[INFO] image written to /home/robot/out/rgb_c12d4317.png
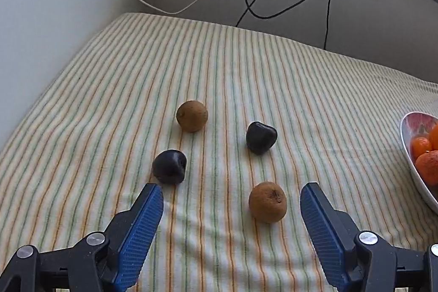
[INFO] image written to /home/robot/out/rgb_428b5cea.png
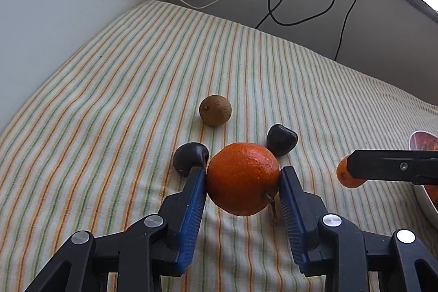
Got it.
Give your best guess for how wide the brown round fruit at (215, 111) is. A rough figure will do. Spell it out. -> Twenty-six millimetres
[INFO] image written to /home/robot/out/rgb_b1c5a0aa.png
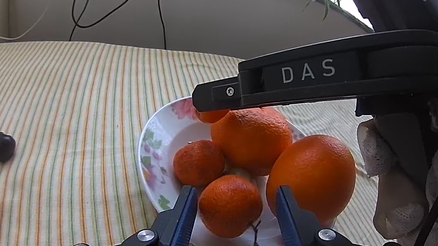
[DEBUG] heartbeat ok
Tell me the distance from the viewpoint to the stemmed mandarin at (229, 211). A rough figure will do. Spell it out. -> One hundred twenty-four millimetres
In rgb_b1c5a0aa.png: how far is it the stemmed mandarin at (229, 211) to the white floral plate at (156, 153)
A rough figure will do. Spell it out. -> Seventy-six millimetres
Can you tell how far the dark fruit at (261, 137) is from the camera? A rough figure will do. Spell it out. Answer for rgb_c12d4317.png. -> Two hundred three millimetres
